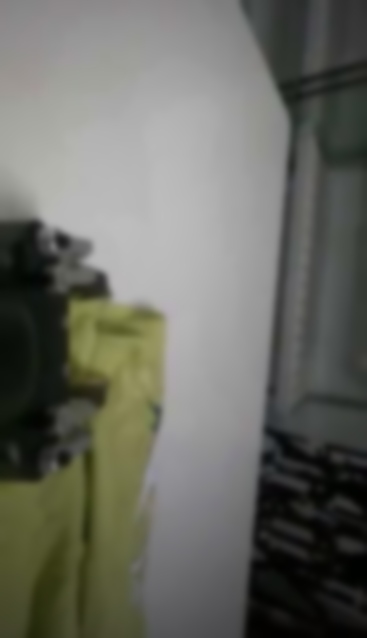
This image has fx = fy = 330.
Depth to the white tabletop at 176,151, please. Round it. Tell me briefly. The white tabletop at 176,151 sits about 29 centimetres away.
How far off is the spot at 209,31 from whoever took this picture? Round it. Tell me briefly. Looks like 32 centimetres.
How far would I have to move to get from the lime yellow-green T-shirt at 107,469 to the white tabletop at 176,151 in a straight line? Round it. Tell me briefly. They're about 27 centimetres apart.
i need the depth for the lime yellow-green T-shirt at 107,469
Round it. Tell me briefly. Roughly 24 centimetres.
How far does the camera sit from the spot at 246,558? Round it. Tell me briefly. 60 centimetres.
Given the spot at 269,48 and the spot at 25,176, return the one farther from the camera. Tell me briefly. That's the spot at 269,48.
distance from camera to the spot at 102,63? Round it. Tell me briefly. Depth: 21 centimetres.
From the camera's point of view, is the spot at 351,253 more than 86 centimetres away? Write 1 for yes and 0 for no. 1
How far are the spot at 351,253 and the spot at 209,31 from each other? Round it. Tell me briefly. Just about 113 centimetres.
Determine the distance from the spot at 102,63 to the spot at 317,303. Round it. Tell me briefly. That's roughly 120 centimetres.
